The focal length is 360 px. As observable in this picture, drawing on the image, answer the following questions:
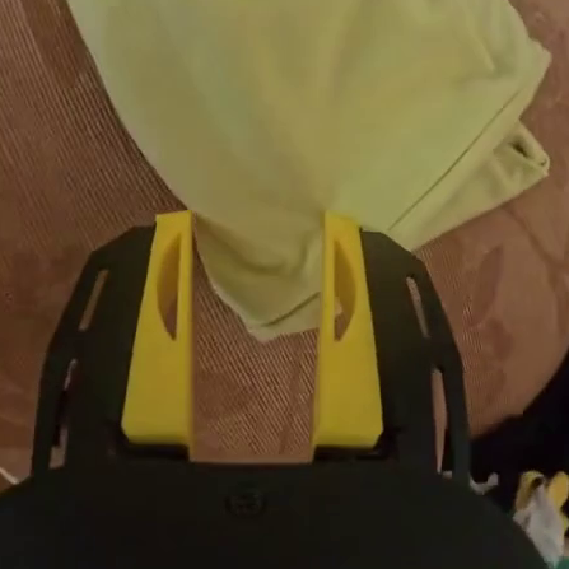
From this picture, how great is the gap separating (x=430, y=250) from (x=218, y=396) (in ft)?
0.578

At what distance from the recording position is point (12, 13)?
120 mm

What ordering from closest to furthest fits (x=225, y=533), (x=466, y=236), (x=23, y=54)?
(x=225, y=533) < (x=23, y=54) < (x=466, y=236)

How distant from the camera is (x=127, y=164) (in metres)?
0.167

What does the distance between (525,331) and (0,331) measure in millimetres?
430

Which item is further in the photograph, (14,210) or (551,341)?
(551,341)

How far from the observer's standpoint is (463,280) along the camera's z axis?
10.65 inches

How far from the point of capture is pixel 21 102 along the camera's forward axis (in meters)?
0.138

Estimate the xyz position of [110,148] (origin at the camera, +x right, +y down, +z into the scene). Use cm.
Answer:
(-9.0, -6.8, 16.1)

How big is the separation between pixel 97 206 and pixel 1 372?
0.390 ft

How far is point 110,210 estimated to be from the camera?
0.170 metres

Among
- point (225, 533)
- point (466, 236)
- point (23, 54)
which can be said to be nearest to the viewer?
point (225, 533)

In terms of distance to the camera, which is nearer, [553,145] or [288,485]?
[288,485]

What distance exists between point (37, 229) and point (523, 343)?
41.8 cm

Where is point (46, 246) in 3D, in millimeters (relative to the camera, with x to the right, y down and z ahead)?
(-126, -16, 163)

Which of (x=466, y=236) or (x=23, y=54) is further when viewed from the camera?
(x=466, y=236)

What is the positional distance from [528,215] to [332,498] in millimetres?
330

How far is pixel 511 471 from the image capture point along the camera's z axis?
1.053 feet

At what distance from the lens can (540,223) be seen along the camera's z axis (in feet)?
0.964

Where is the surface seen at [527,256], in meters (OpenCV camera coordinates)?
(0.228, -0.017, 0.296)

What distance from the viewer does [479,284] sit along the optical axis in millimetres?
279

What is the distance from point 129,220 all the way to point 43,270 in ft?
0.183

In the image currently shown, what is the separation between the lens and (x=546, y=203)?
11.51 inches
